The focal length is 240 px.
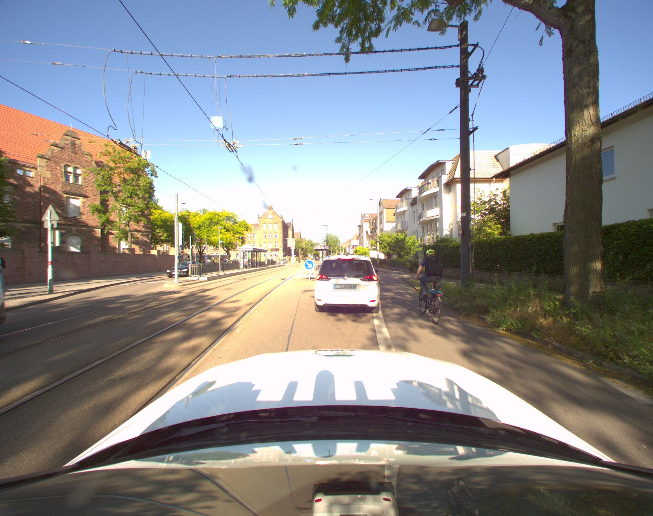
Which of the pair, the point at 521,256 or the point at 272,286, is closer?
the point at 521,256

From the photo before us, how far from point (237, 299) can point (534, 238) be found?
459 inches

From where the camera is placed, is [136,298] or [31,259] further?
[31,259]

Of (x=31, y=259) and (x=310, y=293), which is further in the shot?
(x=31, y=259)

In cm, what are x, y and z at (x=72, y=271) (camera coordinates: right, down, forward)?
(-1953, 115, 1847)

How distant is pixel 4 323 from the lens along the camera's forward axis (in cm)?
510

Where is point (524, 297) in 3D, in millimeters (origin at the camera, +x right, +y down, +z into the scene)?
(4158, 864, 5243)

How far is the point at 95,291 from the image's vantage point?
12.9 meters

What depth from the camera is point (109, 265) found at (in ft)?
73.0

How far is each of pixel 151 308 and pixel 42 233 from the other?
34654mm

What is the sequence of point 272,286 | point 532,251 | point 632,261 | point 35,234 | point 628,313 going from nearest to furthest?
1. point 628,313
2. point 632,261
3. point 532,251
4. point 272,286
5. point 35,234

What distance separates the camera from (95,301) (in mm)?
9529

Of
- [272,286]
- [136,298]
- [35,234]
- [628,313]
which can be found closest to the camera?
[628,313]

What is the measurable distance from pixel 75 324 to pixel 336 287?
6661 mm

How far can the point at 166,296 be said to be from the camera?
34.5 feet

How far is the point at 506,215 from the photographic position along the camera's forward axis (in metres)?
18.2

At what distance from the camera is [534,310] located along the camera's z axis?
4.78 metres

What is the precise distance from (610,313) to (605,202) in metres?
11.0

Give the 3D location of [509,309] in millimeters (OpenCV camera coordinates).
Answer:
(4000, 1175, 5482)

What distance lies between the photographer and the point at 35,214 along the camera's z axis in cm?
2832

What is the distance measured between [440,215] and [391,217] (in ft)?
80.9

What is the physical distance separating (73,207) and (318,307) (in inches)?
1613

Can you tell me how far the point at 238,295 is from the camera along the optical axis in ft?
33.8
